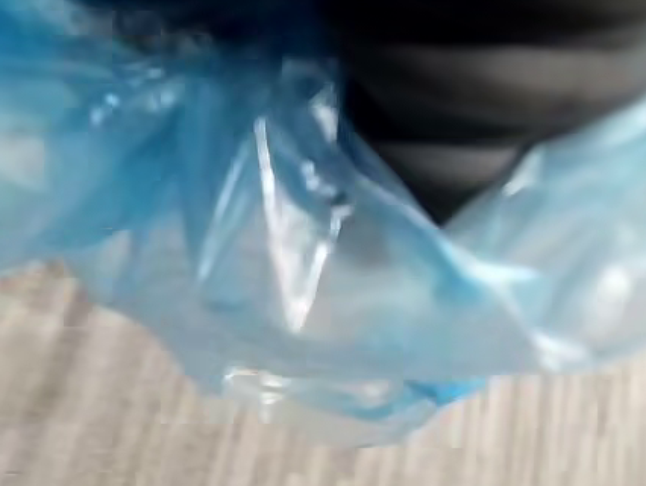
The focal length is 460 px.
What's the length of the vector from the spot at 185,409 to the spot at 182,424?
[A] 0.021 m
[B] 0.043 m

A

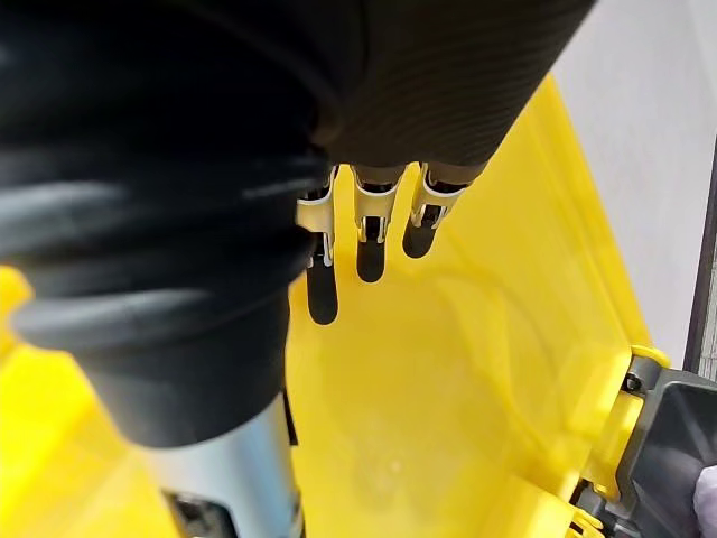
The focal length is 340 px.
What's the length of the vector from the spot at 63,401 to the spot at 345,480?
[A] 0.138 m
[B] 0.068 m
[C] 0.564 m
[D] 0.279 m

A

